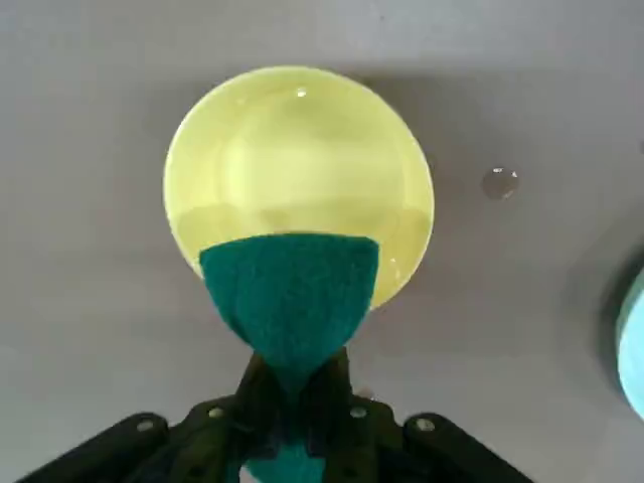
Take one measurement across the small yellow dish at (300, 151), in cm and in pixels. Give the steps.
Real span ≈ 11.3 cm
Edges: (168, 155), (433, 204)
Apparent span = sqrt((433 - 168)^2 + (204 - 155)^2) = 269 px
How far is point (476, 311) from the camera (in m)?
0.23
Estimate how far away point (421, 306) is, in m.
0.23
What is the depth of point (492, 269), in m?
0.22
